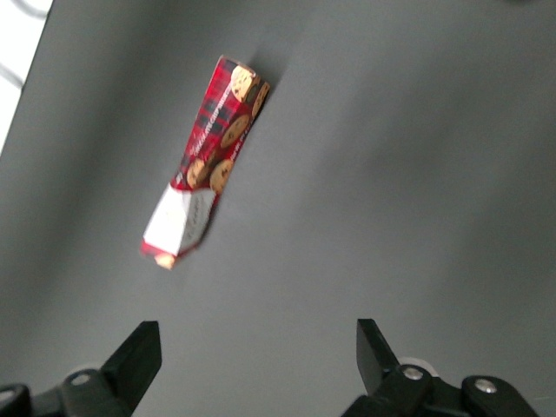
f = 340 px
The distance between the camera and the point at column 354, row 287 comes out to 45.7 cm.
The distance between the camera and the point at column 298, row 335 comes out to 47.8 cm.
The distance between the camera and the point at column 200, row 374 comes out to 50.1 cm.
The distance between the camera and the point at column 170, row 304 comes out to 48.0 cm.
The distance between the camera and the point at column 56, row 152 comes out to 44.4 cm.
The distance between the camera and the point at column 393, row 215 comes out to 43.3 cm.
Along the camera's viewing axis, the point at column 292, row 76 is 40.6 cm out.
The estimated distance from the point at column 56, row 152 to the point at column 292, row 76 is 32.6 cm.
